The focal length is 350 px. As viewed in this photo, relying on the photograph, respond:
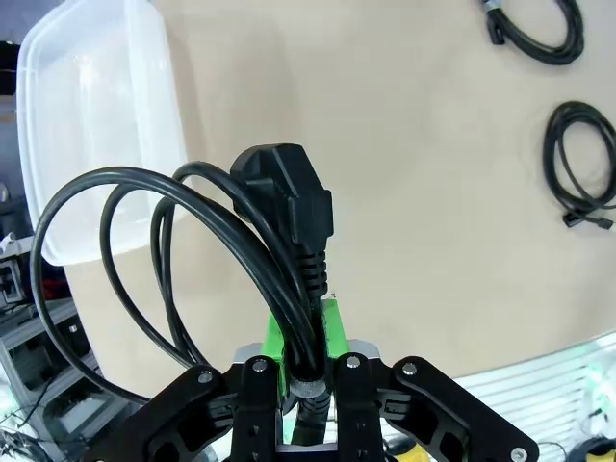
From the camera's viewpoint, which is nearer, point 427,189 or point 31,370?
point 427,189

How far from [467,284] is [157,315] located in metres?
0.421

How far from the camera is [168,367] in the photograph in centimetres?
48.5

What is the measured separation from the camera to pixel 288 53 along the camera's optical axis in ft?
1.215

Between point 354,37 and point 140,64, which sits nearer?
point 140,64

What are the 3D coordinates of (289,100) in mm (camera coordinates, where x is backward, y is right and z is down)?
(-381, -21, -157)

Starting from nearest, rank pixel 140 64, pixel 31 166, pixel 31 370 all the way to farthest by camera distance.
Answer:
pixel 140 64 < pixel 31 166 < pixel 31 370

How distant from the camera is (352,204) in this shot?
39.2 centimetres

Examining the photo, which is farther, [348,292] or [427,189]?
[348,292]

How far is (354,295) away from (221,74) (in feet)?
1.030

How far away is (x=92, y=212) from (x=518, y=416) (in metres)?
0.851

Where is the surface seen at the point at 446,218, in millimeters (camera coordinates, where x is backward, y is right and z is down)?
(-375, 157, -22)

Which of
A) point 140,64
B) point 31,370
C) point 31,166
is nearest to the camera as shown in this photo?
point 140,64

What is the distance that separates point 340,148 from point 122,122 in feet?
0.982

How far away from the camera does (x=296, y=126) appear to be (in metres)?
0.386

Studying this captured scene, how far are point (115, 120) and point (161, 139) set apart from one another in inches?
6.18

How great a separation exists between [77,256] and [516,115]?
21.16 inches

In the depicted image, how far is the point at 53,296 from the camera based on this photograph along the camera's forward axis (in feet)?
4.790

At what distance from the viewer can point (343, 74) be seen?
36.5 cm

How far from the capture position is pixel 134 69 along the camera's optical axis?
0.954ft

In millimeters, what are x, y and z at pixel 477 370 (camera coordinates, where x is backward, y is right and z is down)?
(-401, 225, 176)

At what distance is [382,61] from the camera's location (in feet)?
1.161

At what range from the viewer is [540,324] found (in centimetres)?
37.5
